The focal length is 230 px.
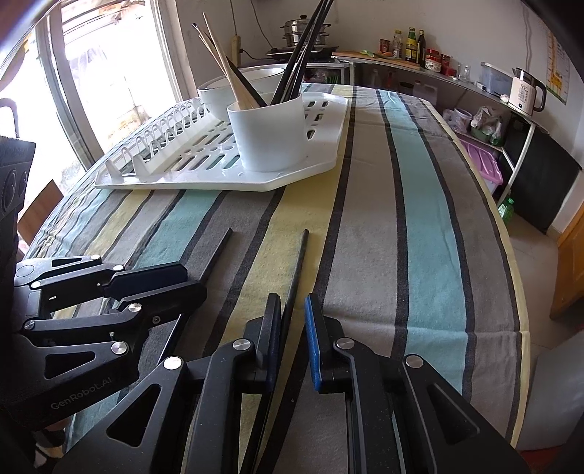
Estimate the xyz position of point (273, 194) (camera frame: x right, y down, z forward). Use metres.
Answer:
(-0.014, -0.043, 0.189)

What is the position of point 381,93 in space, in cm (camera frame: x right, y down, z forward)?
(19.7, -32.6, 37.6)

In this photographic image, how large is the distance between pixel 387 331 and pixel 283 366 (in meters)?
0.061

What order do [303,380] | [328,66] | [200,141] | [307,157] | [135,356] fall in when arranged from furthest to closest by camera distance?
[328,66], [200,141], [307,157], [303,380], [135,356]

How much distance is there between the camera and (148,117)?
98.95 inches

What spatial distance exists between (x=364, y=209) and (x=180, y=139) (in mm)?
271

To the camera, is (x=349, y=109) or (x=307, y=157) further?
(x=349, y=109)

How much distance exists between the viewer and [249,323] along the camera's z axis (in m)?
0.097

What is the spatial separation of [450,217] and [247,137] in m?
0.184

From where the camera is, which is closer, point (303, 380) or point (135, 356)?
point (135, 356)

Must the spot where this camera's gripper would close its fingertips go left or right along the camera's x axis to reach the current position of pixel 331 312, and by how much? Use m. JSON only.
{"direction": "right", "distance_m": 0.022}

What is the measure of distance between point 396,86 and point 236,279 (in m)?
1.465

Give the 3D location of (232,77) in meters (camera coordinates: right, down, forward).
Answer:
(-0.057, -0.163, 0.169)

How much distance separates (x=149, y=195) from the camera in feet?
0.716

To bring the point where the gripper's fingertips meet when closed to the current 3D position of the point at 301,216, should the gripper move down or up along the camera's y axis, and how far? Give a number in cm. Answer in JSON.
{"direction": "up", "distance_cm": 5.8}

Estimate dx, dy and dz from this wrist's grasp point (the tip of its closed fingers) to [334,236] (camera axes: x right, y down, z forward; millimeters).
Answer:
(29, -42, 26)

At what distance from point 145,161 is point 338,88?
0.418 metres

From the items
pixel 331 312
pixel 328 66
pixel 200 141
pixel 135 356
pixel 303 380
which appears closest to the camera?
pixel 135 356

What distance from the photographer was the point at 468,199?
6.52 inches

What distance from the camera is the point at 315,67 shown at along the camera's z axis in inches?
33.71

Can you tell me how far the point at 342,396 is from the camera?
0.306 feet

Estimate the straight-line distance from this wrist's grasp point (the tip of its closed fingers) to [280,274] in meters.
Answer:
0.023

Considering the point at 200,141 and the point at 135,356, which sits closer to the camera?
the point at 135,356

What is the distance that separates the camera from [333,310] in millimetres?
123

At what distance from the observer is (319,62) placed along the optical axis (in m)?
0.824

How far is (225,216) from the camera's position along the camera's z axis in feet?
0.583

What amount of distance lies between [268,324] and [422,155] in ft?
0.809
